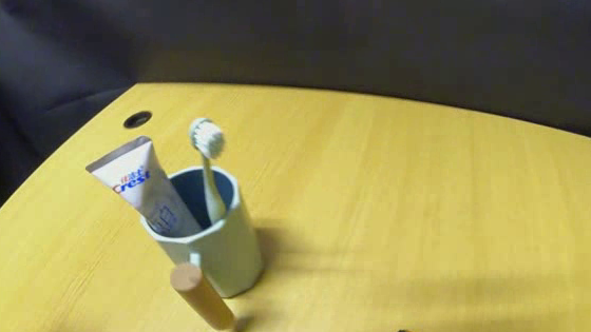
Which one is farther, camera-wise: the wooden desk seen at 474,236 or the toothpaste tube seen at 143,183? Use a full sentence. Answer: Of the pair the wooden desk seen at 474,236 and the toothpaste tube seen at 143,183, the one farther out is the wooden desk.
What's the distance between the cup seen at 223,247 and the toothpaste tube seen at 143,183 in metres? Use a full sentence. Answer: The estimated distance from the toothpaste tube seen at 143,183 to the cup seen at 223,247 is 0.075 m.
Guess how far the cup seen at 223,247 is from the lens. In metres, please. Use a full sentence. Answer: From where the picture was taken, the cup seen at 223,247 is about 0.217 m away.
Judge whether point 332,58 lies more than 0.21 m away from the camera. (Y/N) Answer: Y
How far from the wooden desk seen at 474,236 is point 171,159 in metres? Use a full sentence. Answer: Measured in 3D, the distance from point 171,159 to the wooden desk seen at 474,236 is 0.370 m.
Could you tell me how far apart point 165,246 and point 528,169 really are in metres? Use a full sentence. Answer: Measured point to point, point 165,246 and point 528,169 are 0.388 m apart.
